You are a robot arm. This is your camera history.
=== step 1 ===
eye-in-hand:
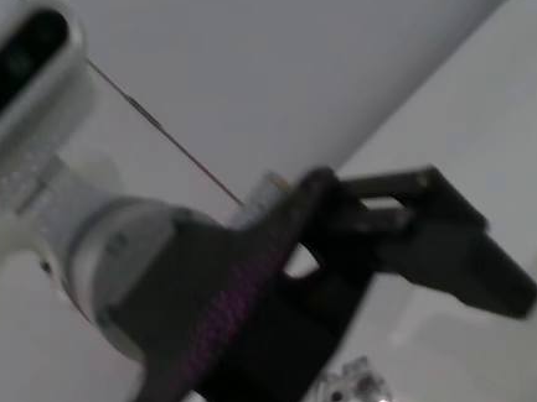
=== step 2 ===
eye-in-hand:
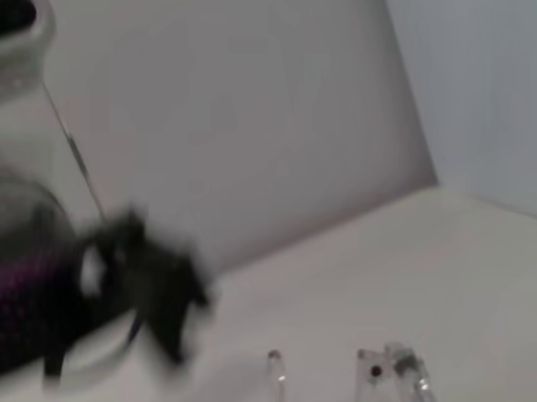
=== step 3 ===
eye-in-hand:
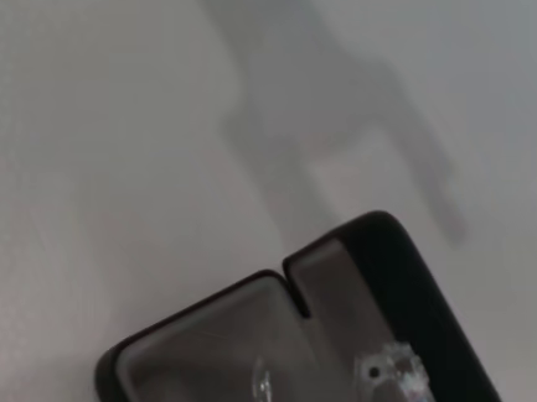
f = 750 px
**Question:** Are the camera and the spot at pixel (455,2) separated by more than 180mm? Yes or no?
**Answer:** Yes

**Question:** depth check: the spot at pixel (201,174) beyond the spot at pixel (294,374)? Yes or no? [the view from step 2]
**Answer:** Yes

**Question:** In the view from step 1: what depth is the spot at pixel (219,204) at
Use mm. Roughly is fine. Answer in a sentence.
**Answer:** Its depth is about 715mm.

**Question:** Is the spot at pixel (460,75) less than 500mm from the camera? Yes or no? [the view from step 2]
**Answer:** No

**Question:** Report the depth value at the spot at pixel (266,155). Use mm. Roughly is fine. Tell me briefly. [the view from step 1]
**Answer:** About 711mm.

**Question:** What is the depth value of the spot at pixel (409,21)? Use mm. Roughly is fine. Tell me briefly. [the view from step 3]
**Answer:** 329mm.

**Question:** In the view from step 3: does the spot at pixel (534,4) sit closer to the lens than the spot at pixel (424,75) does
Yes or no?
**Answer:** No

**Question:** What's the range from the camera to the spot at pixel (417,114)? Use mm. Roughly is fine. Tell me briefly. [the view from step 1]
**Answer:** Maybe 727mm.

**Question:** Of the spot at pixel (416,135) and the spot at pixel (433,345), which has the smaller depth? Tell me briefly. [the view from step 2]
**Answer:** Going with the spot at pixel (433,345).

